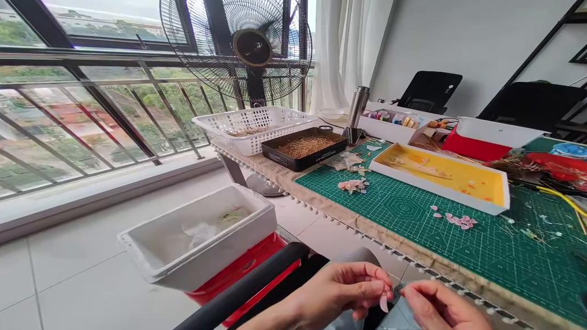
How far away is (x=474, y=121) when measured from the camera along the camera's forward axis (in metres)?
0.456

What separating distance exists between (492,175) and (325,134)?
544 millimetres

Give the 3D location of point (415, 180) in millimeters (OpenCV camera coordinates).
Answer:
(331, 54, 427)

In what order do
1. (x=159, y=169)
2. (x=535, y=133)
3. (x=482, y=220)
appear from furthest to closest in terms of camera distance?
(x=159, y=169), (x=535, y=133), (x=482, y=220)

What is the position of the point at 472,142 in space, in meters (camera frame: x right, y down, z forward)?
(0.679, -0.118, 0.570)

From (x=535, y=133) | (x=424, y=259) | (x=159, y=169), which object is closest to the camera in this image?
(x=424, y=259)

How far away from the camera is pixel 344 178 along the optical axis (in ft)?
1.498

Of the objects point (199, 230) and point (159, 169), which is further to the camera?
point (159, 169)

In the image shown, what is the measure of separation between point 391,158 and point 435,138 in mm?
344

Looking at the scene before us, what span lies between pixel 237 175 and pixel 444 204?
764 millimetres

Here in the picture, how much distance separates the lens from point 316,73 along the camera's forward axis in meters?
1.902

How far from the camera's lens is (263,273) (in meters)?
0.367

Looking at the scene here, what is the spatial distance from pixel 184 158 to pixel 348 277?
5.779ft

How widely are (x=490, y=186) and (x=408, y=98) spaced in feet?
6.298

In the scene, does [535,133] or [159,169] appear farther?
[159,169]

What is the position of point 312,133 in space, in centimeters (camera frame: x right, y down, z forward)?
(7.3, -14.5, 63.1)

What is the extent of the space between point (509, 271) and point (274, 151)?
0.581 m

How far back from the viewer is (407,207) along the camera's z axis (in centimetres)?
35.4

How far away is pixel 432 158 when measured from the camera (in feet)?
1.717

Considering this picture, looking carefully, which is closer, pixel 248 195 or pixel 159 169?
pixel 248 195

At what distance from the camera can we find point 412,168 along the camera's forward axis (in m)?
0.481

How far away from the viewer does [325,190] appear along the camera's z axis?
416 mm

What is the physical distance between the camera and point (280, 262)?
0.385 m
